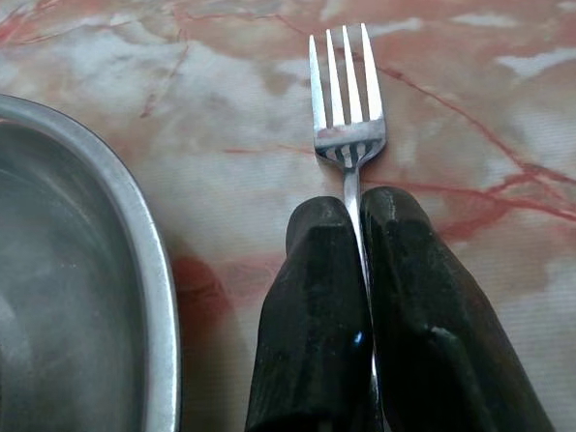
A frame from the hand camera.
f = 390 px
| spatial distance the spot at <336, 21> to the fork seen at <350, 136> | 6.9 cm |
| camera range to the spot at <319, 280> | 6.5 cm |
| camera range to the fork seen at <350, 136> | 13.0 cm |
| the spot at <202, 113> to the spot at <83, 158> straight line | 6.2 cm |
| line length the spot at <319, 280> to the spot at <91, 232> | 7.5 cm |
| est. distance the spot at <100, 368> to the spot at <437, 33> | 16.4 cm |
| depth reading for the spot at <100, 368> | 9.7 cm |
